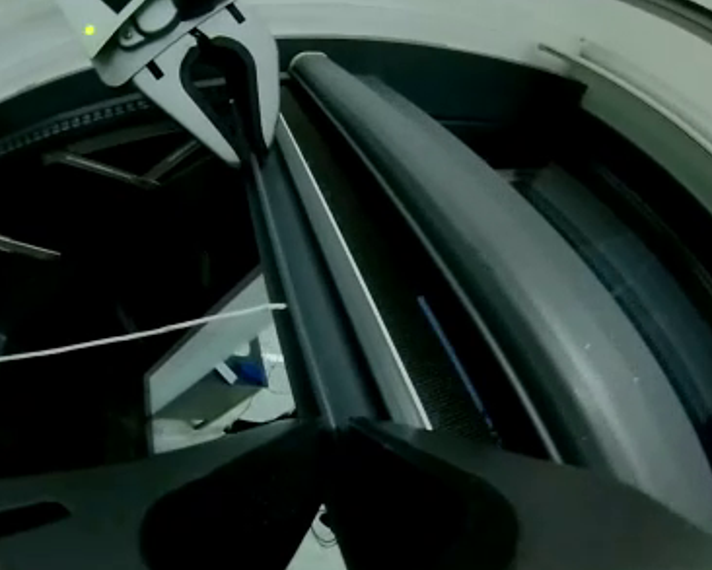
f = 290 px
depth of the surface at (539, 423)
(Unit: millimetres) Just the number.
113
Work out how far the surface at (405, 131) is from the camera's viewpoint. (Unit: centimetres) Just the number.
18.6
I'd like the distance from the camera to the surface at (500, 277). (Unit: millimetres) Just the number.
131
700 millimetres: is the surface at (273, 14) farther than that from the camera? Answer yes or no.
No
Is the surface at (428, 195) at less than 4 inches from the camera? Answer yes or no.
No
